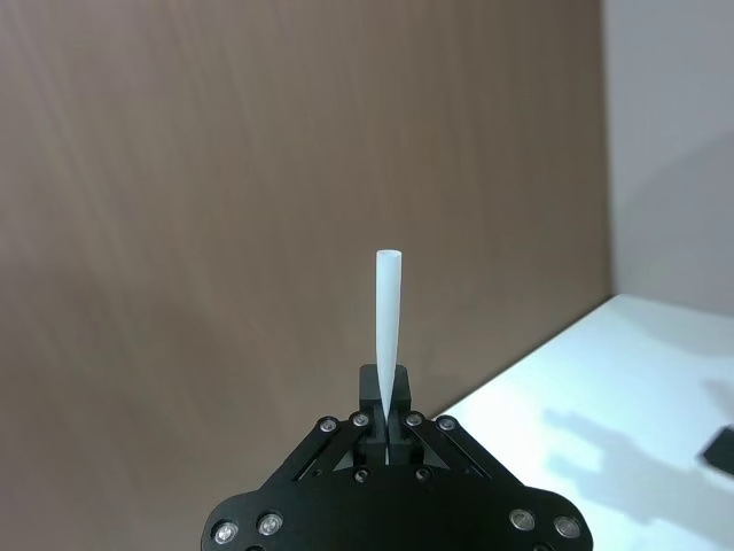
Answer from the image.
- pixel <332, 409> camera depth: 21.3 inches.
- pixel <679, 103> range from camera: 22.9 inches.
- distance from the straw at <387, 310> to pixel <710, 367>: 27.7 inches.
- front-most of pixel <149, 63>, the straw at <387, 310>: The straw at <387, 310>.
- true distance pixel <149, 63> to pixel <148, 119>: 1.7 inches.
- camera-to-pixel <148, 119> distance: 14.5 inches.
